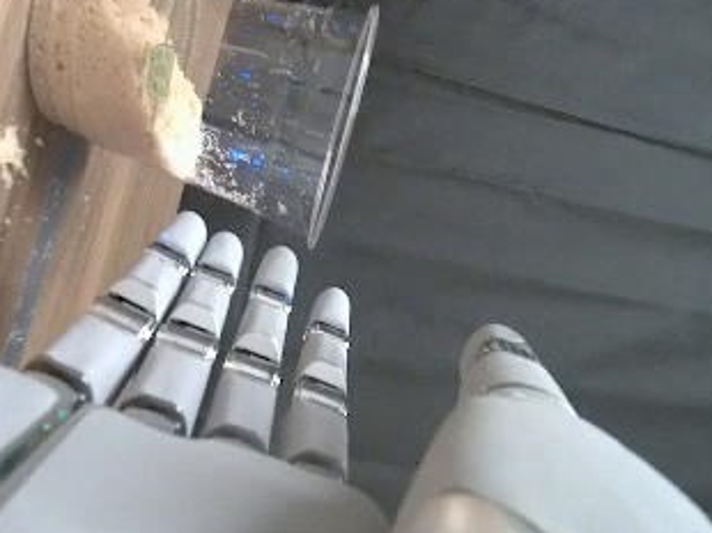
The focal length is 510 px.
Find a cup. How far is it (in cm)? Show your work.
Position in the image: (198, 74)
Opposite edges: (27, 63), (349, 127)
Size in the image = √((349 − 27)² + (127 − 63)²) = 328 px
True size ≈ 12.5 cm
Depth = focal length × true size / size in the image = 510 × 12.5 / 328 = 19.4 cm
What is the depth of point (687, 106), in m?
0.587
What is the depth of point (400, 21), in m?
0.553
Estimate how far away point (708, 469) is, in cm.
57.4
